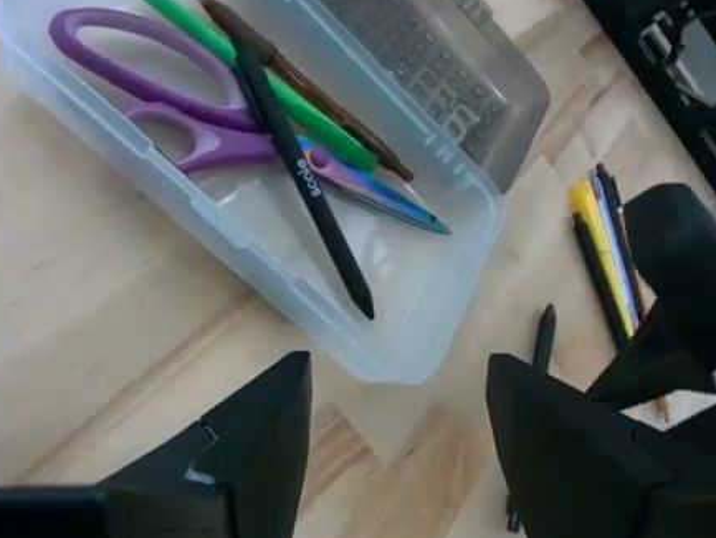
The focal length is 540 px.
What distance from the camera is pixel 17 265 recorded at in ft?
0.61

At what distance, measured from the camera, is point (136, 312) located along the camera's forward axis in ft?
0.66

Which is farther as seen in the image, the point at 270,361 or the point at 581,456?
the point at 270,361

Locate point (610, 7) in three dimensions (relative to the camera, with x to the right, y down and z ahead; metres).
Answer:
(0.281, -0.290, 0.603)

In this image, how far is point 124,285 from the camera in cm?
20.3

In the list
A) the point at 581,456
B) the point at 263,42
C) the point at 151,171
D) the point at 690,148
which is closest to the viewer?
the point at 581,456

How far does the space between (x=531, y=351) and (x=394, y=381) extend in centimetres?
11.7

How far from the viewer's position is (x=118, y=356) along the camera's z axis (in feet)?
0.63

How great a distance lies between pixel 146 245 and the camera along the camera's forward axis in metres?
0.21

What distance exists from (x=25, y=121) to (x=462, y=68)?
0.886ft

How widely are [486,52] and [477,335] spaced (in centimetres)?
21.7

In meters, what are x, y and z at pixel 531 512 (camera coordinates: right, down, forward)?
(0.028, 0.039, 0.085)

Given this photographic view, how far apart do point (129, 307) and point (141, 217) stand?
38mm

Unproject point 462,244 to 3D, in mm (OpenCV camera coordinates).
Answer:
(60, -14, 312)

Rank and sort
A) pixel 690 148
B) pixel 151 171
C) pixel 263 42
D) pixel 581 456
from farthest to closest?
pixel 690 148
pixel 263 42
pixel 151 171
pixel 581 456

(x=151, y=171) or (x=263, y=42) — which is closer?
(x=151, y=171)

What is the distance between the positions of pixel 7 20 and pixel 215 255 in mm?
118

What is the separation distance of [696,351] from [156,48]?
0.878 feet

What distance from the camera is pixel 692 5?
25.32 inches

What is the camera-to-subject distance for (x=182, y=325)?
21.0cm

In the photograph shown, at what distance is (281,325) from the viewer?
0.770ft

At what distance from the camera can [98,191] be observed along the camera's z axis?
21.0cm

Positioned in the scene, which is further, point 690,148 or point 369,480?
point 690,148
